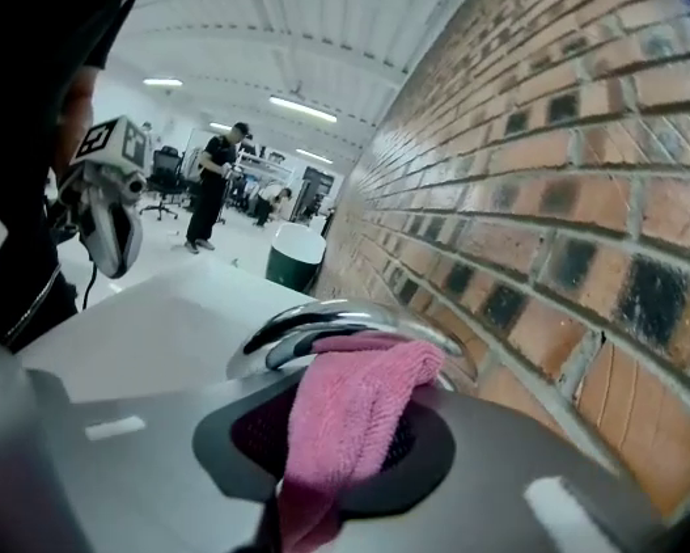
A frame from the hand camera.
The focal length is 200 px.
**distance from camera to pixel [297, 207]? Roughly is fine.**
3.9 metres

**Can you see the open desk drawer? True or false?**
false

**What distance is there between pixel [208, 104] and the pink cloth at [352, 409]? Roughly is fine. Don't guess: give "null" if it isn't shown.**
5.4 metres

